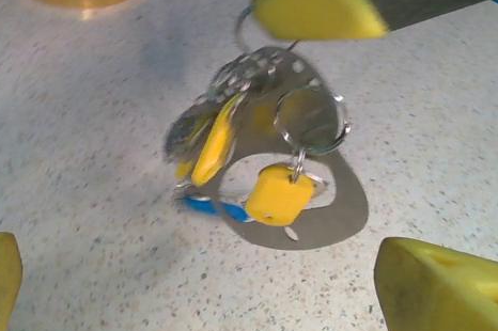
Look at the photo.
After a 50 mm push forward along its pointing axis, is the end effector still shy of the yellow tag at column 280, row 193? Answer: Yep.
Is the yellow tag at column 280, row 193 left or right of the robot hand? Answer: Right.
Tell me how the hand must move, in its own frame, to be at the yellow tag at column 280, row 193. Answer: 35 mm to the right, 40 mm down, 73 mm forward.
